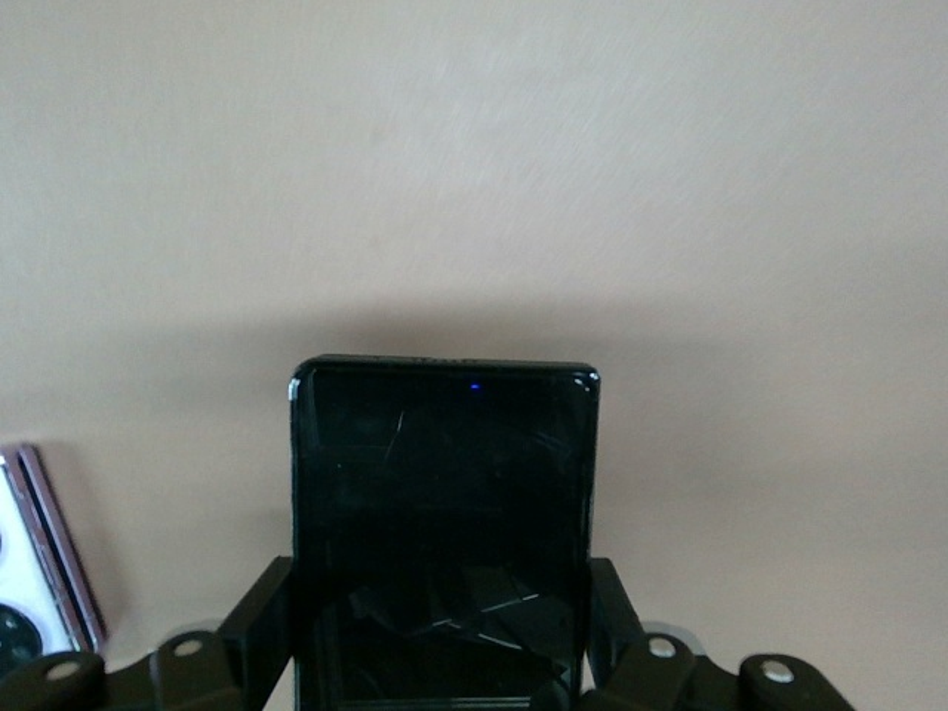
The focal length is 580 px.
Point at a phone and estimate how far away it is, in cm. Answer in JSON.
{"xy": [442, 473], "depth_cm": 13.3}
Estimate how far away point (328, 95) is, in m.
0.173
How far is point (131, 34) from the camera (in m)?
0.169
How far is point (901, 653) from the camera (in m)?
0.219
